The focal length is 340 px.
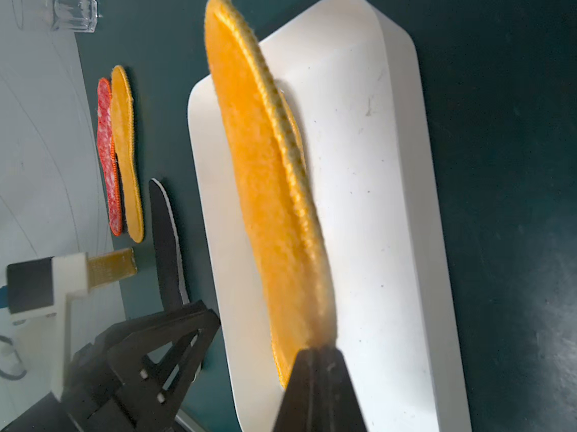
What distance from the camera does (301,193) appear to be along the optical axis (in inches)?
3.68

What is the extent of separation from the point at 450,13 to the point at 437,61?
20 millimetres

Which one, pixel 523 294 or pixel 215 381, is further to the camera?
pixel 215 381

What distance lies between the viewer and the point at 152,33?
1.267ft

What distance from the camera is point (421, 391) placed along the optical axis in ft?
0.654

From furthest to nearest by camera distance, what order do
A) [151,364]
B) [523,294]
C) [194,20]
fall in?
[194,20] > [151,364] > [523,294]

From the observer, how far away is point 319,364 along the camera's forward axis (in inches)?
3.53

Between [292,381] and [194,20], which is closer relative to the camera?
[292,381]

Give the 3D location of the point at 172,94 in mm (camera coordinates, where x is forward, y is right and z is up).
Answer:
(370, -125, 126)

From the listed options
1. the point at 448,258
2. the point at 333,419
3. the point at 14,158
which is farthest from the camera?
the point at 14,158

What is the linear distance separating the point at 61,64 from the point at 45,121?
4.14 inches

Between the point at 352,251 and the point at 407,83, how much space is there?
0.332 ft

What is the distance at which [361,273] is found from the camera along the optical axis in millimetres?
214

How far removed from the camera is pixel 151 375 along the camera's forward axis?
0.253 metres

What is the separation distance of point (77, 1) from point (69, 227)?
382mm

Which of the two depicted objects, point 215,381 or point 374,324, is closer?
point 374,324

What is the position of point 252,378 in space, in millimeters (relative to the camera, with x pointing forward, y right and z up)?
(293, -28, -122)

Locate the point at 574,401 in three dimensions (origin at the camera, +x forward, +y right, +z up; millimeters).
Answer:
(146, 122, -73)

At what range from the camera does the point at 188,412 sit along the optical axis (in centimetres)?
49.1

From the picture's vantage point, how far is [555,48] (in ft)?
0.410

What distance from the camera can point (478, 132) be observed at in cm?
15.2

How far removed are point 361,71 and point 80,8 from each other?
51.6cm

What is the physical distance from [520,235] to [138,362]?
243 mm
